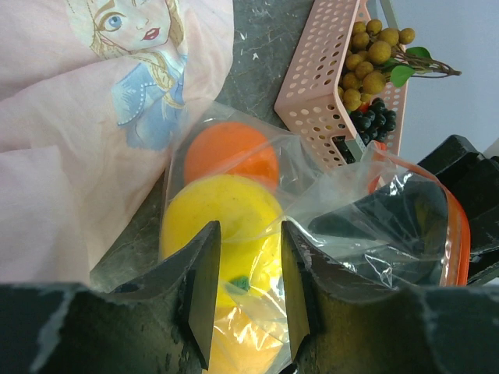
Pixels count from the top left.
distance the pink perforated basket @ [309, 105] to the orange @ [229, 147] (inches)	5.3
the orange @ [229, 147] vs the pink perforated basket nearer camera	orange
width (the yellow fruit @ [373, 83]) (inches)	1.1
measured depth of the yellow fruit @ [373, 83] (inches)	14.8
